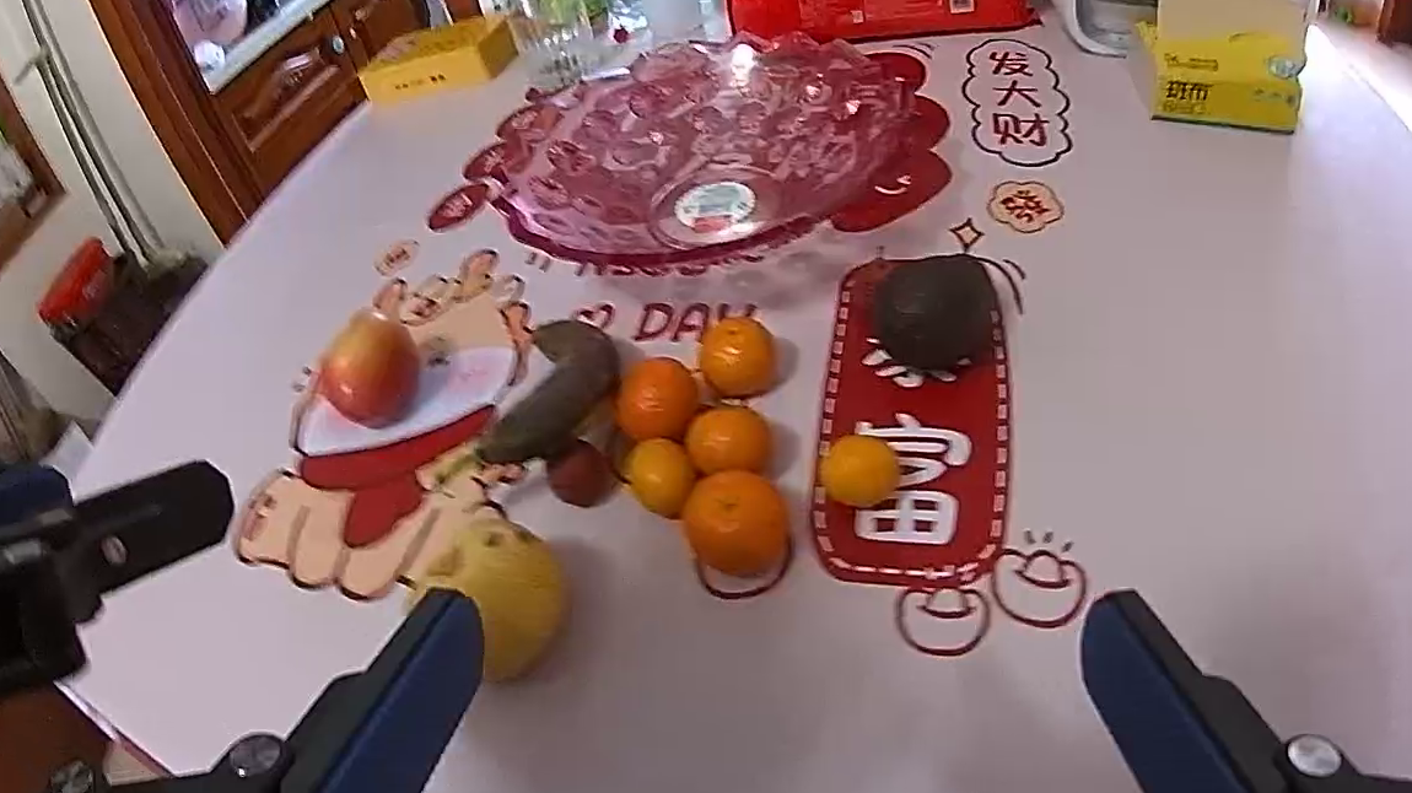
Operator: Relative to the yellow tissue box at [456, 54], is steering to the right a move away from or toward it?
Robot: away from
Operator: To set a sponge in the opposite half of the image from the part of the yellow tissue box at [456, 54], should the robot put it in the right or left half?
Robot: right
